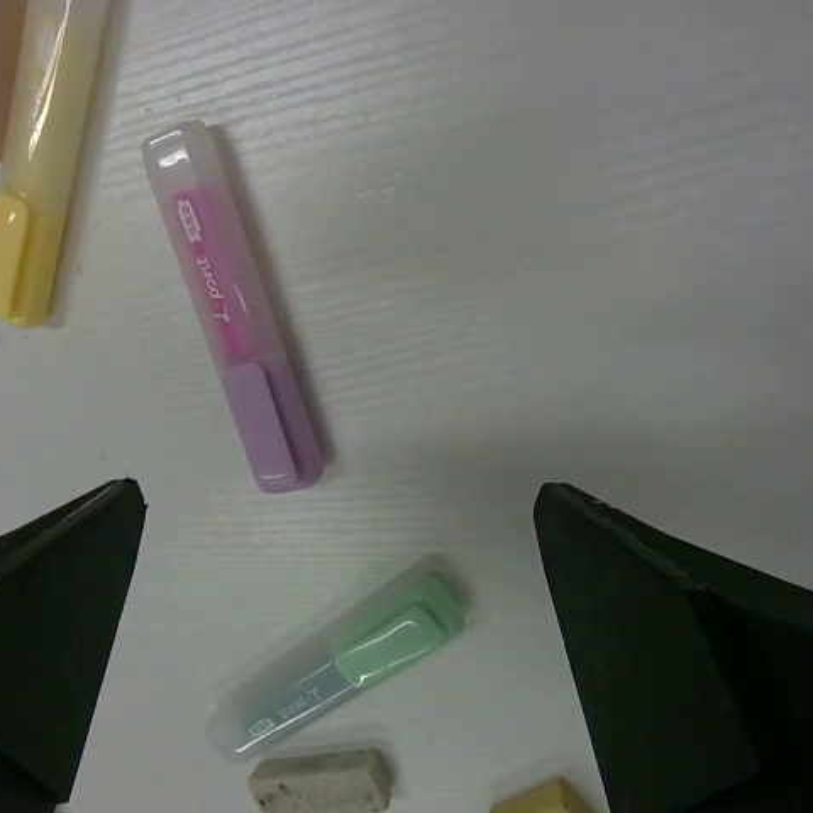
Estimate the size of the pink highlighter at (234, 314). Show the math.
True span ≈ 11.4 cm
Opposite edges: (171, 131), (295, 488)
Span in pixels = √((295 − 171)² + (488 − 131)²) = 378 px
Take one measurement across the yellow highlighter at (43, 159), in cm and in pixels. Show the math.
True span ≈ 2.2 cm
Opposite edges: (4, 152), (75, 165)
Span in pixels = √((75 − 4)² + (165 − 152)²) = 72 px
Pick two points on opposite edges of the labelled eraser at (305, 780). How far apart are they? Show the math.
True span ≈ 5.6 cm
Opposite edges: (249, 780), (390, 780)
Span in pixels = 390 − 249 = 141 px
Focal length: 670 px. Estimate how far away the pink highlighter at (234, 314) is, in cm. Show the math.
Distance from the camera = focal length × true span ÷ span in pixels = 670 × 11.4 ÷ 378 = 20.2 cm
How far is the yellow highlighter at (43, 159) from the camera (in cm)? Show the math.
Distance from the camera = focal length × true span ÷ span in pixels = 670 × 2.2 ÷ 72 = 20.5 cm
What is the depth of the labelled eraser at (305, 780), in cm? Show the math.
Distance from the camera = focal length × true span ÷ span in pixels = 670 × 5.6 ÷ 141 = 26.6 cm
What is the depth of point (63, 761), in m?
0.109
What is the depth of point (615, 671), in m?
0.106
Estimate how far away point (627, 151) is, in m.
0.172
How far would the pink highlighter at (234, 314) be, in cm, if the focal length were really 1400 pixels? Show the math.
Distance from the camera = focal length × true span ÷ span in pixels = 1400 × 11.4 ÷ 378 = 42.2 cm
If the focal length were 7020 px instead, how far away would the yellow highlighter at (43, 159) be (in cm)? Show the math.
Distance from the camera = focal length × true span ÷ span in pixels = 7020 × 2.2 ÷ 72 = 214.5 cm
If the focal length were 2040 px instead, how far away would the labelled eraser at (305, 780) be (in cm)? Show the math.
Distance from the camera = focal length × true span ÷ span in pixels = 2040 × 5.6 ÷ 141 = 81.0 cm
